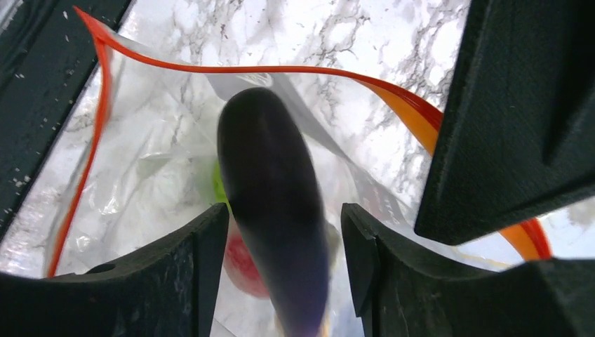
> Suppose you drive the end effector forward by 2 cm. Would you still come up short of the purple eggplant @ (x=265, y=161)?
nope
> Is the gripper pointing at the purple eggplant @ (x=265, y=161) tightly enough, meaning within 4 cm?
yep
